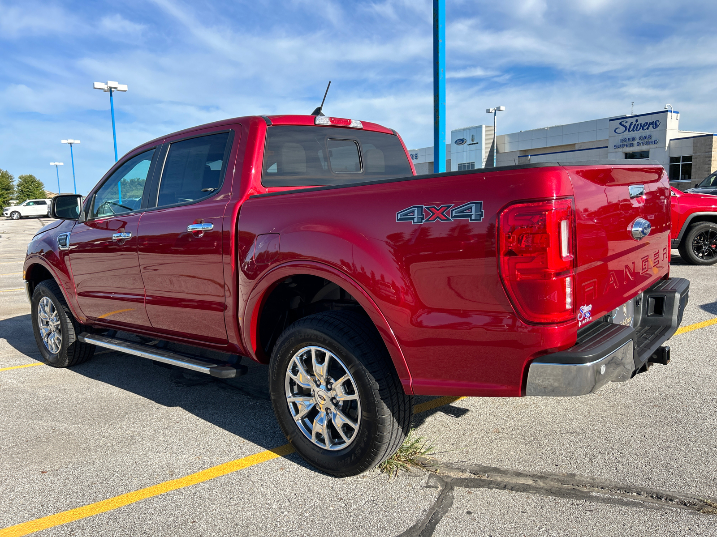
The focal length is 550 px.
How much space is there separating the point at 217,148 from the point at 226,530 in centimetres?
245

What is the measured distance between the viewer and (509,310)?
2371 millimetres

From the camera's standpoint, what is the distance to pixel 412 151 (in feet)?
186

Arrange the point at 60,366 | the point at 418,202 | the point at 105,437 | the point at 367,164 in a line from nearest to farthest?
1. the point at 418,202
2. the point at 105,437
3. the point at 367,164
4. the point at 60,366

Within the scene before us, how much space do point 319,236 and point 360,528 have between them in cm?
144

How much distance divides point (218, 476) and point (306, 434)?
1.78 feet

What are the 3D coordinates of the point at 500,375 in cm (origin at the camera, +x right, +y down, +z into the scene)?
(64, 48, 248)

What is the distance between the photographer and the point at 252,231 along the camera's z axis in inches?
129

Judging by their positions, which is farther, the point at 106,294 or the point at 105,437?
the point at 106,294

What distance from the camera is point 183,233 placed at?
369 centimetres

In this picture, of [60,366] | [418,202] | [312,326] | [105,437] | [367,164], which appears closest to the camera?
[418,202]

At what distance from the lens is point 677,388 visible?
4109 mm

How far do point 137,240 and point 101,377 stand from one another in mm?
1718

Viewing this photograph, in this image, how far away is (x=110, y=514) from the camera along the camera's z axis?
9.04 ft

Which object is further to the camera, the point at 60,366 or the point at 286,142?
the point at 60,366

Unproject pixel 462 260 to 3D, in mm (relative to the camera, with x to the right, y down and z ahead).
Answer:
(455, -36, 2424)

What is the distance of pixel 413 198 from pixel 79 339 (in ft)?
12.2

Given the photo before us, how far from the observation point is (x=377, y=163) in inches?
179

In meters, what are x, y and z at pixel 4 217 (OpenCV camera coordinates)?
(-35.58, -5.11, 55.62)

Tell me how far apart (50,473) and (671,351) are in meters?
4.93

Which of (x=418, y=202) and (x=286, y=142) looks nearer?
(x=418, y=202)

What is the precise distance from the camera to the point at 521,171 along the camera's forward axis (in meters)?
2.29

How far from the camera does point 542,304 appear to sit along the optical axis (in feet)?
7.59
